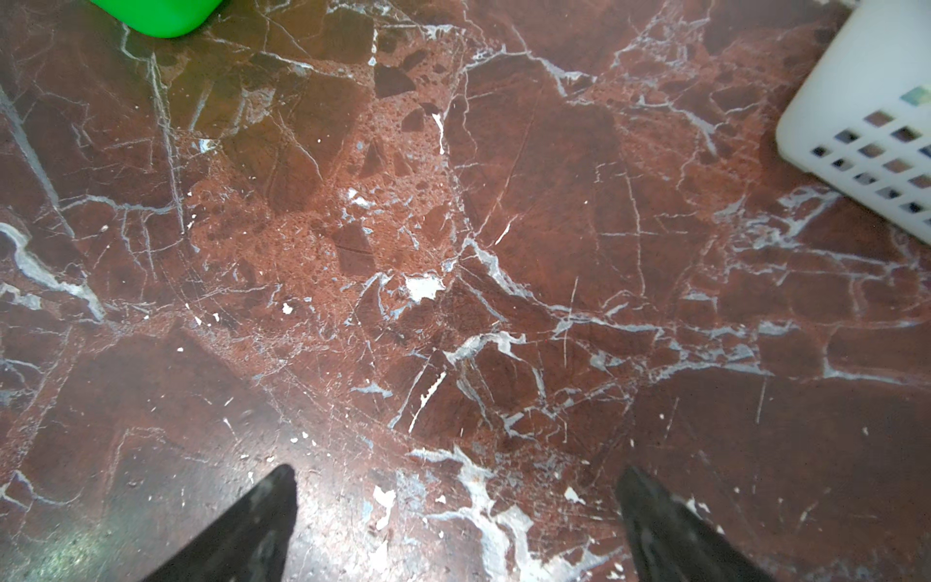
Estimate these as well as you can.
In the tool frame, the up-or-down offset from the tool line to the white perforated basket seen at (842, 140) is 79 mm up.
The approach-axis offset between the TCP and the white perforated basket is 92 mm.
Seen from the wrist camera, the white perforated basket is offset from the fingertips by 171 mm right.
